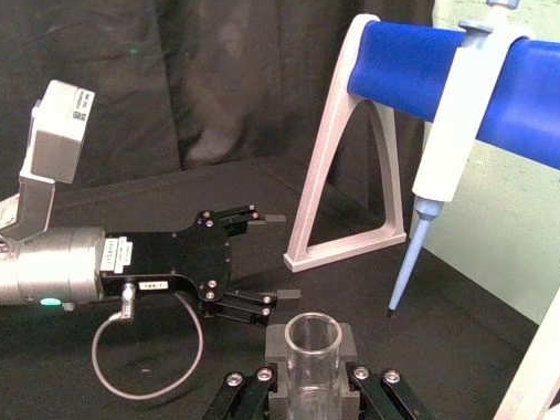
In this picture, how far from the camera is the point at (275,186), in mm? 702 mm
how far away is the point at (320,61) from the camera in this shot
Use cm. 75.9 cm
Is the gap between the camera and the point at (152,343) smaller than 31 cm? no
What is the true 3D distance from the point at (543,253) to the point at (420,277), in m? 0.351 m
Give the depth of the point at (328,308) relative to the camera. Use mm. 455 mm
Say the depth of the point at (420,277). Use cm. 49.3 cm
